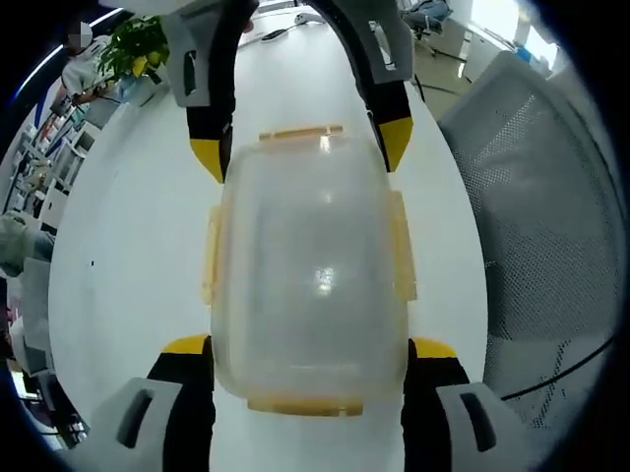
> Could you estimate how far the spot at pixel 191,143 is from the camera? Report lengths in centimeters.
9.9 centimeters
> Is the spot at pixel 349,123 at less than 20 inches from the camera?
yes
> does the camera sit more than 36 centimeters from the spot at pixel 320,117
no
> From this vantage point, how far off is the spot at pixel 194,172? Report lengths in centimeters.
23.1 centimeters
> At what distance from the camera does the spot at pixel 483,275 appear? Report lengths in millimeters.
155 millimeters
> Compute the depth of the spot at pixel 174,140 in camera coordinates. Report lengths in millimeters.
268 millimeters
